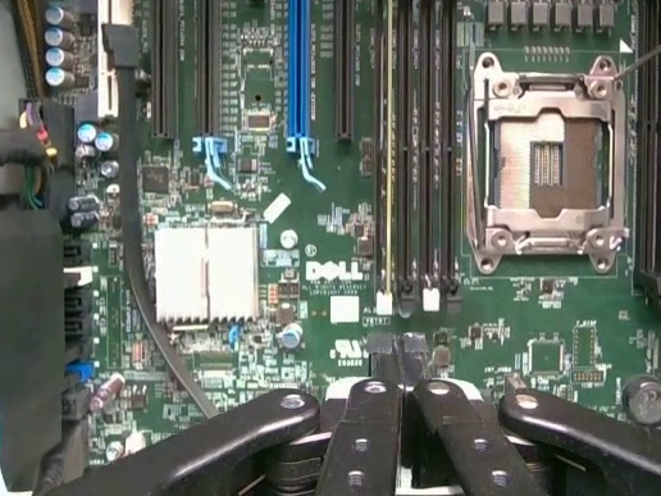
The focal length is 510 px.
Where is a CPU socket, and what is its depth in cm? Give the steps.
Location: (546, 131)
Edge pixels: (545, 74), (547, 254)
Apparent span = √((547 − 545)² + (254 − 74)²) = 180 px
Physical span ≈ 8.4 cm
Depth = focal length × physical span ÷ apparent span = 510 × 8.4 ÷ 180 = 23.8 cm
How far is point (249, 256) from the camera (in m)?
0.23
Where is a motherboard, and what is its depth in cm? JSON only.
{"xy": [395, 140], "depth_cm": 23.3}
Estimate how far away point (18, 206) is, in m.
0.21
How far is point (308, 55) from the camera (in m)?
0.23
